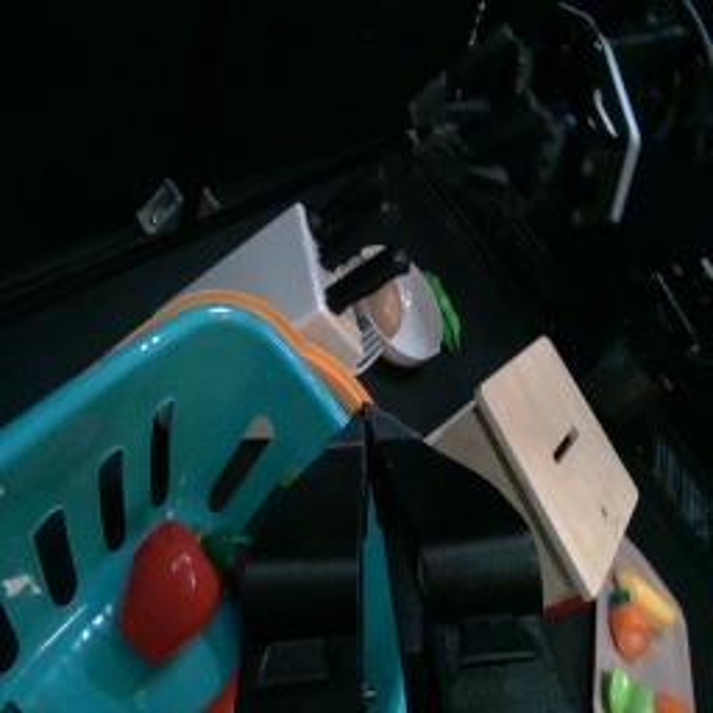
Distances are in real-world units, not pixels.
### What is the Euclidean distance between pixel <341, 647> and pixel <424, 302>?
Around 47.7 centimetres.

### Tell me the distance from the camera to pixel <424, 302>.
53.1 centimetres from the camera.

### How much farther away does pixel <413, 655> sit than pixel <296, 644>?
It's 3.1 centimetres deeper.

